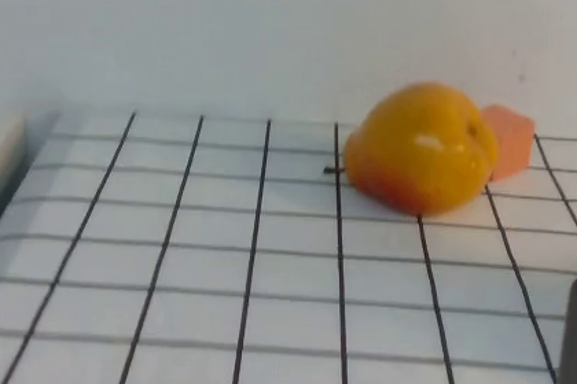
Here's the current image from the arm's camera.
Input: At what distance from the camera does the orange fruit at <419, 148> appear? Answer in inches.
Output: 18.6
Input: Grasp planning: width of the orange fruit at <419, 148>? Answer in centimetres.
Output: 7.8
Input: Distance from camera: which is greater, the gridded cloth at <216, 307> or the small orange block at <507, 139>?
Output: small orange block
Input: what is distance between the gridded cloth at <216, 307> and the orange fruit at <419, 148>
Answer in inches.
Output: 5.7
